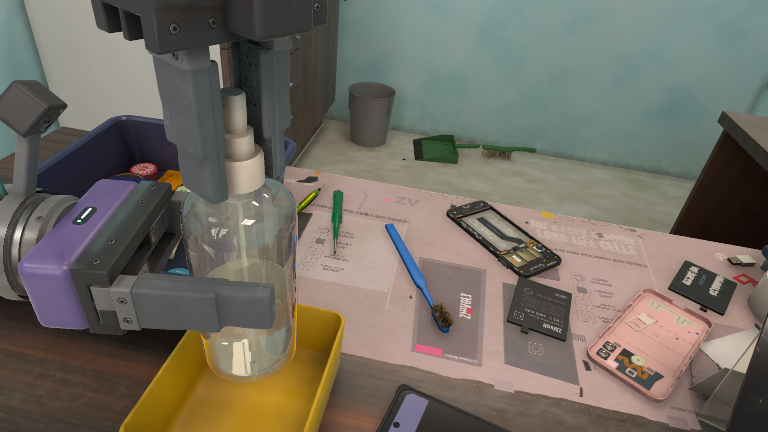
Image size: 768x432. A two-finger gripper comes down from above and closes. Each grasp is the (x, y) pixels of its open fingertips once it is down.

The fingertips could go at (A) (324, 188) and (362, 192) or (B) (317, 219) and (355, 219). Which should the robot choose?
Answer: B

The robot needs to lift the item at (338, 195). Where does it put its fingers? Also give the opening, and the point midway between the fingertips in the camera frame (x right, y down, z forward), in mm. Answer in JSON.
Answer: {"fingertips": [[323, 219], [349, 221]], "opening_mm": 34, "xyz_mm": [-62, 6, 641]}

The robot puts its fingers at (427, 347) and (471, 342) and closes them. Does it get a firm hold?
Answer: No

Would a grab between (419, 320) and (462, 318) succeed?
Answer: Yes

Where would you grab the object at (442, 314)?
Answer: [[424, 323], [458, 317]]

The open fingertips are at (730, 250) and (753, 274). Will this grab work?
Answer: Yes

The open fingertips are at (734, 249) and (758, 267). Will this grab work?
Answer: No

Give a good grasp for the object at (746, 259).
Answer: [[730, 254], [750, 271]]

